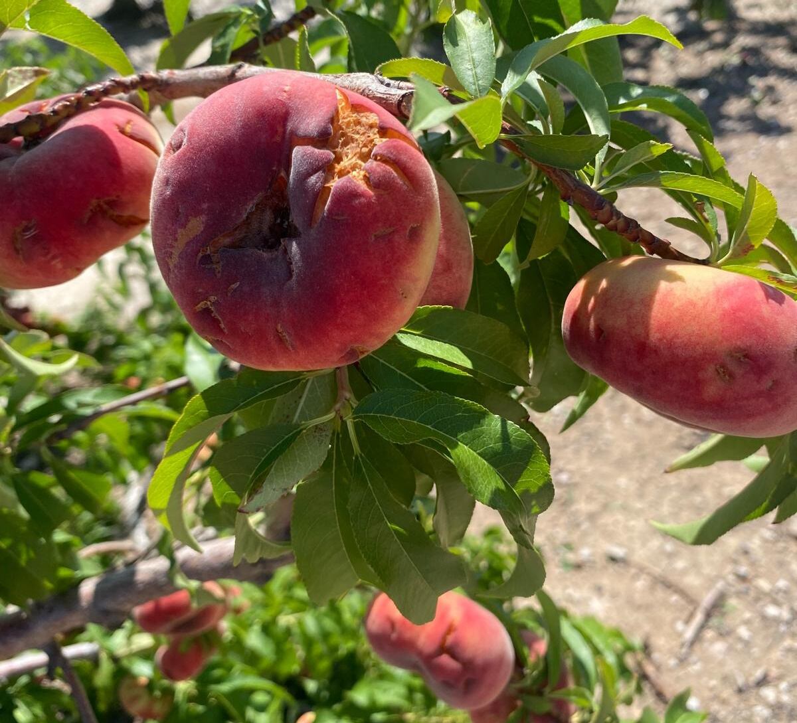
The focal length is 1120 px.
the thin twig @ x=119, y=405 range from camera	0.519 metres
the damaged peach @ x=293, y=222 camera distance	0.261 metres
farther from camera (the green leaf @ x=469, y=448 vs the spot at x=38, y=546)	the spot at x=38, y=546
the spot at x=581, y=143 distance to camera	0.285 metres
